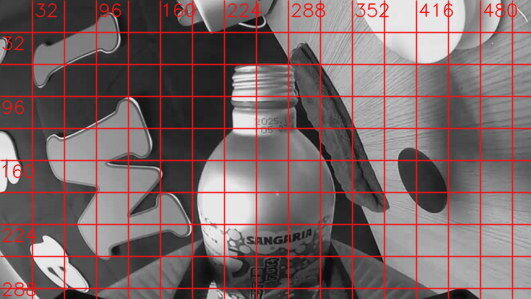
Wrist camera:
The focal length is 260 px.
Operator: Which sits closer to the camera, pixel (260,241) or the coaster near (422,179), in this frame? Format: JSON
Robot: {"answer": "pixel (260,241)"}
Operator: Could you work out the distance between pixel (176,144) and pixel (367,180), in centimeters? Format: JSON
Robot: {"answer_cm": 39.3}
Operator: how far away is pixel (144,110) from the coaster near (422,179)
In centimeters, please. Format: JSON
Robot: {"answer_cm": 55.7}
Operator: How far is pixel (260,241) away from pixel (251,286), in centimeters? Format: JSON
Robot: {"answer_cm": 3.1}
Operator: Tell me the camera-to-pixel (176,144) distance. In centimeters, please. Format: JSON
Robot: {"answer_cm": 54.0}
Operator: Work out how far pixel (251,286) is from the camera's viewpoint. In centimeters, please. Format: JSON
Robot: {"answer_cm": 10.1}
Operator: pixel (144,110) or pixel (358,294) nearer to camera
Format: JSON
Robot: {"answer": "pixel (358,294)"}
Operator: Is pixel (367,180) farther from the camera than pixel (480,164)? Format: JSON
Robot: {"answer": true}
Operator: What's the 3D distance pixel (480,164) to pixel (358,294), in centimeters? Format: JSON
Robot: {"answer_cm": 16.2}
